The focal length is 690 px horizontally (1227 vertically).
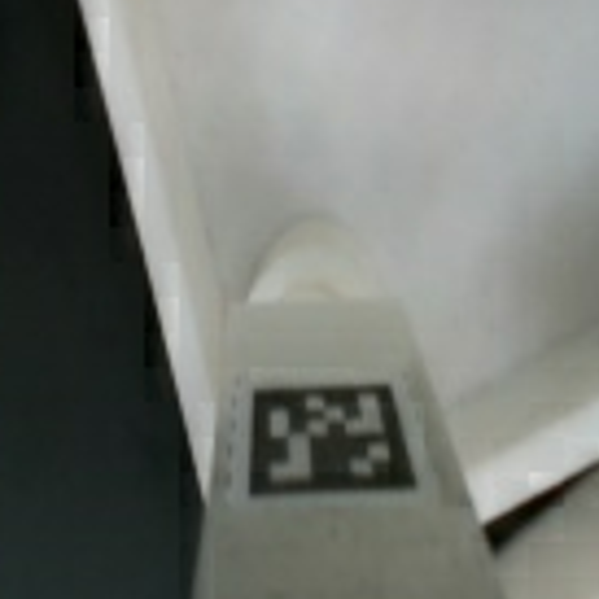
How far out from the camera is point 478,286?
15.8cm

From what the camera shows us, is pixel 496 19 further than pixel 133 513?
No

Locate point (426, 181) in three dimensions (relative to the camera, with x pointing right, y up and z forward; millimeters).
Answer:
(29, 15, 156)

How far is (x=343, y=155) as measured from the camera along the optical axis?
6.17 inches

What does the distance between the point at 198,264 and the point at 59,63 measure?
0.045 metres

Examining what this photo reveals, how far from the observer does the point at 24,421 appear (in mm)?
173

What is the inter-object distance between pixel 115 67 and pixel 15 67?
44mm

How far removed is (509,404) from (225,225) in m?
0.068

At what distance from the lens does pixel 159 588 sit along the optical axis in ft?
0.575

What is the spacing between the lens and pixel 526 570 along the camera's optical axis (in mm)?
147

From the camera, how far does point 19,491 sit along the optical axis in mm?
175

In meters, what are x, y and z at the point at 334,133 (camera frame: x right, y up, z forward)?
(0.008, 0.021, 0.156)

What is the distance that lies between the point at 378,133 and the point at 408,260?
0.058 ft

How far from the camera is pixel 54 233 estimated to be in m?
0.166

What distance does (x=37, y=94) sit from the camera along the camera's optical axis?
162 millimetres

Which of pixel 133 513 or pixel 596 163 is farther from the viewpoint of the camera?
pixel 133 513
